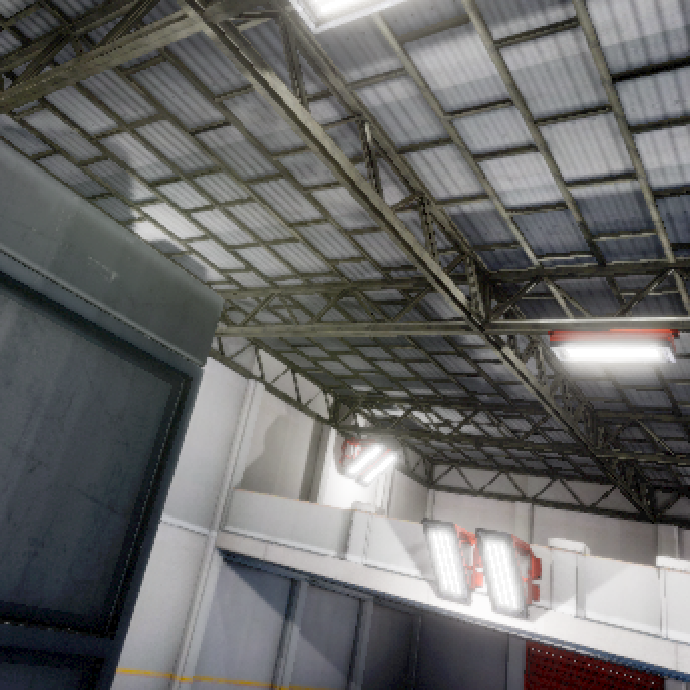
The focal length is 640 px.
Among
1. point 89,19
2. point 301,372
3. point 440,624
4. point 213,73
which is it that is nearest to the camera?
point 89,19

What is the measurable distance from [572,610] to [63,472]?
12.0 m

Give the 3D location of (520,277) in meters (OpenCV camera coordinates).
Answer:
(2.97, -1.26, 11.67)

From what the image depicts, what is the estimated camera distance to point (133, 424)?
2542mm

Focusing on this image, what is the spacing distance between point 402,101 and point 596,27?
2.37 meters

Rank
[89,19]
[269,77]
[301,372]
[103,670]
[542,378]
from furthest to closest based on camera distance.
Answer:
[301,372] > [542,378] > [89,19] > [269,77] > [103,670]

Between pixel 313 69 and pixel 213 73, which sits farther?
pixel 213 73

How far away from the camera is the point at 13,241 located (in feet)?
6.55

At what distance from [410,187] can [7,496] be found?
27.2 feet

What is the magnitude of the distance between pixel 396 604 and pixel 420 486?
14.4ft

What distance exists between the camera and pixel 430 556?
13271mm

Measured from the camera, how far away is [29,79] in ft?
24.9

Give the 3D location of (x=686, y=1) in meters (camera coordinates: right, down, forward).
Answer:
(3.25, -3.32, 6.17)

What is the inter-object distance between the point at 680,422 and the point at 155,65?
48.5 ft

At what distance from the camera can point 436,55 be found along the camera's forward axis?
7230 mm

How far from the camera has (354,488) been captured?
2267cm

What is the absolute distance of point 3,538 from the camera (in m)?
2.09

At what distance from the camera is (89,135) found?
9.92 meters

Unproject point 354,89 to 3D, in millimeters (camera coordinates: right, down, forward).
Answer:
(114, -3280, 7869)

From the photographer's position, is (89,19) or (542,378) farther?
(542,378)

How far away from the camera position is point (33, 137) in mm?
10305

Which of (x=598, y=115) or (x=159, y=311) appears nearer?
(x=159, y=311)

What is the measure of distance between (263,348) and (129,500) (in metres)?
16.1
